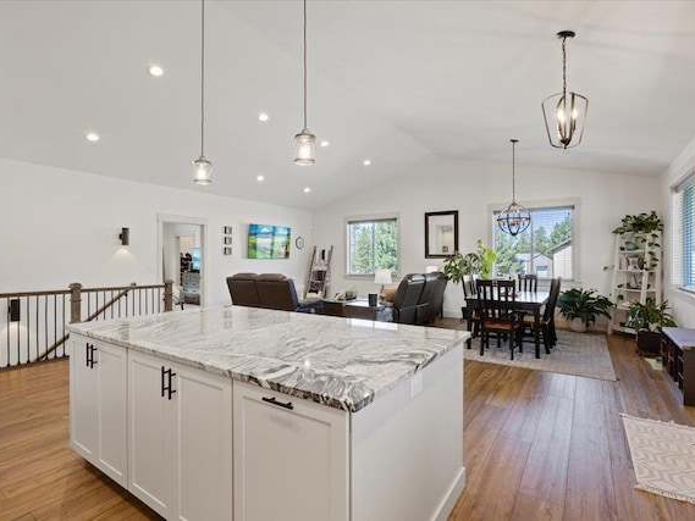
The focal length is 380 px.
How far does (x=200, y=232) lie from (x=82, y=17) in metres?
4.70

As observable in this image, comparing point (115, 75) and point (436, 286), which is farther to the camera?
point (436, 286)

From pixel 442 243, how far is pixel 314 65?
17.7ft

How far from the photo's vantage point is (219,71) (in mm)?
4353

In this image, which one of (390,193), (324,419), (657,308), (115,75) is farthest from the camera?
(390,193)

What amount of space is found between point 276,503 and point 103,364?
4.40 feet

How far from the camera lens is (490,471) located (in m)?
2.38

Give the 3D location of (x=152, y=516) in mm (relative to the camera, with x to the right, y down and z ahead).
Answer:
(-1007, 1320, 1904)

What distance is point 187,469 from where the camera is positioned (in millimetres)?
1649

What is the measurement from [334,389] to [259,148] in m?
5.71

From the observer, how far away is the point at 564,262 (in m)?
7.39

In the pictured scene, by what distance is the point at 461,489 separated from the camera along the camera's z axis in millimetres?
2144

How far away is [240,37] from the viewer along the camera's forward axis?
386 centimetres

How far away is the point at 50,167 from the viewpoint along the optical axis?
524 cm

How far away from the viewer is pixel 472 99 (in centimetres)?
425

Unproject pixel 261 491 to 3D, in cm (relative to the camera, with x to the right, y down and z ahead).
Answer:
(-32, 87, 141)

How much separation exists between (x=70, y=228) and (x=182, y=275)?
4.86 metres

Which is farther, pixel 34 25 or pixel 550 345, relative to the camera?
pixel 550 345

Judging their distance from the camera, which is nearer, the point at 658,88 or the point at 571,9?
the point at 571,9

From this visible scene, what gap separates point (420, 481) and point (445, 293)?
23.0 feet

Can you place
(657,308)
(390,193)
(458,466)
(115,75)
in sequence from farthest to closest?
(390,193) > (657,308) > (115,75) > (458,466)

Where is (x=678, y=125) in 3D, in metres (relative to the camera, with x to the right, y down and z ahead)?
(3.34, -1.37, 3.91)

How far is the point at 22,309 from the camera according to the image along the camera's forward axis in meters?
4.94
